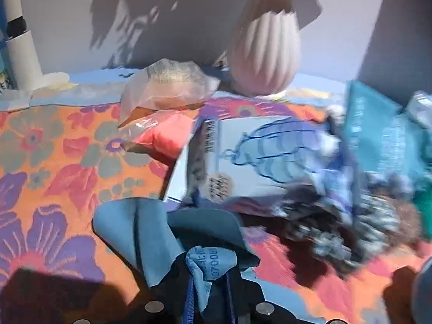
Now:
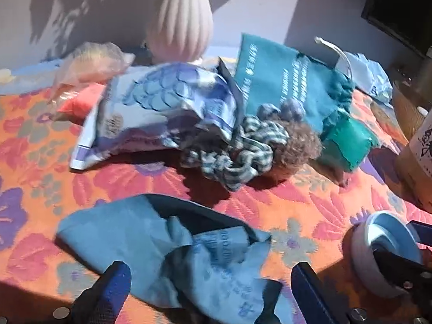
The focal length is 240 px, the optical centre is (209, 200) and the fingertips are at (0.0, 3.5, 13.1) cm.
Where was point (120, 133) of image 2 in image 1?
[227, 199]
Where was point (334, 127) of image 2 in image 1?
[422, 194]
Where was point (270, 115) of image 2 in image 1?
[376, 187]
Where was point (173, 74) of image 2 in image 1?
[293, 135]
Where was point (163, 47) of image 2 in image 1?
[249, 74]
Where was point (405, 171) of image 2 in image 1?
out of view
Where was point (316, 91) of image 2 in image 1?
[410, 153]
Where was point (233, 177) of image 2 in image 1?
[349, 270]
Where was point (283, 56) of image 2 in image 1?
[385, 112]
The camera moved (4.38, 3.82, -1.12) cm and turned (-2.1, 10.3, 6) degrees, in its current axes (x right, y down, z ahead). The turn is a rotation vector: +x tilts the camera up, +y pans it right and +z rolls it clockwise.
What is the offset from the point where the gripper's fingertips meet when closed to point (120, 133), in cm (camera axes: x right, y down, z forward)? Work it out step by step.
Match in image 1: (227, 199)
Lens distortion: too large to triangulate
Estimated depth ≈ 14.2 cm
Right of the camera ≈ -5.7 cm
Down from the camera ≈ -4.3 cm
From the fingertips = (right, down, depth) - fingertips = (-5.7, -4.3, 14.2) - (0.0, 3.5, 13.1) = (-5.7, -7.8, 1.1) cm
Would the fingertips close on that exact spot? no
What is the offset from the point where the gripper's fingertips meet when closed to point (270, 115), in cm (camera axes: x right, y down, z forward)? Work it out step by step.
Match in image 1: (376, 187)
Lens distortion: noticeable, but triangulation still works here
With the camera's turn undone = (376, 187) rotated by (2.1, -10.3, -6) degrees = (317, 166)
Parallax in y = 166 - 115 = 51 px
Pixels from centre = 166 - 200 = -34 px
Depth = (focal length × move down - pixels from centre × move ahead) / parallax = (240 × 3.82 - (-34) × (-1.12)) / 51 = (916.8 - 38.08) / 51 = 878.72 / 51 = 17.2 cm
Right of the camera ≈ 4.8 cm
Down from the camera ≈ -6.6 cm
From the fingertips = (right, down, depth) - fingertips = (4.8, -6.6, 17.2) - (0.0, 3.5, 13.1) = (4.8, -10.1, 4.1) cm
Would the fingertips close on that exact spot? no
